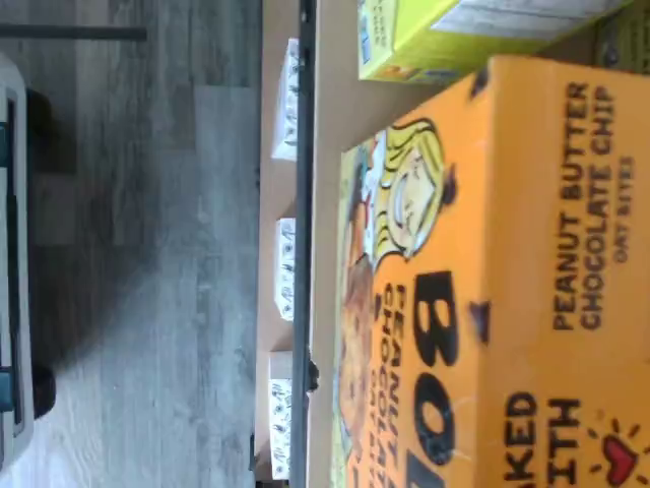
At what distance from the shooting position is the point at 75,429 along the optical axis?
940mm

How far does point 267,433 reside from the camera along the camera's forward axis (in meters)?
0.896

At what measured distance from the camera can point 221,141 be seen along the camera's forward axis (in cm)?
96.6

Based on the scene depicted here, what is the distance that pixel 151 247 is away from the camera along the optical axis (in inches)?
37.42

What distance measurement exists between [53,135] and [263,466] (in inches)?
22.90

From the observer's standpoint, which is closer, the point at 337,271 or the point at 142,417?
the point at 337,271

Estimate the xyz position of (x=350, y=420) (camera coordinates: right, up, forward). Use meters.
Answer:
(0.006, -0.060, 0.221)

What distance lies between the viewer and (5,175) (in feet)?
2.038

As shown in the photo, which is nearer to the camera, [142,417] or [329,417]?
[329,417]

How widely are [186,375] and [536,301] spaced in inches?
35.53

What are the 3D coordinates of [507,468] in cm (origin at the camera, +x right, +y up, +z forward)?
(3.3, -4.1, 11.8)

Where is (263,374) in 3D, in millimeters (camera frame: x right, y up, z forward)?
(-104, -176, 905)

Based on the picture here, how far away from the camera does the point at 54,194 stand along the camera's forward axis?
0.927 metres

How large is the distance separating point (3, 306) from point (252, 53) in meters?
0.551

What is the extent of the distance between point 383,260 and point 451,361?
0.059 meters

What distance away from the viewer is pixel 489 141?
0.386 ft

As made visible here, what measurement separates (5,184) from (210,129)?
15.23 inches

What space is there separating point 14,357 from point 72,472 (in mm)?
376

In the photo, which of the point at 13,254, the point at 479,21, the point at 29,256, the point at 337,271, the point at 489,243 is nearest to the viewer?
the point at 489,243

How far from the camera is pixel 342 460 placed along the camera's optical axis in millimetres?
235

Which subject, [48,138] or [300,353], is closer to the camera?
[300,353]

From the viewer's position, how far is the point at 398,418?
163 millimetres

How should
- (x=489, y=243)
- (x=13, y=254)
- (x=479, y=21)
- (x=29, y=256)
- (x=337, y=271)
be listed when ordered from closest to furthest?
(x=489, y=243) → (x=479, y=21) → (x=337, y=271) → (x=13, y=254) → (x=29, y=256)
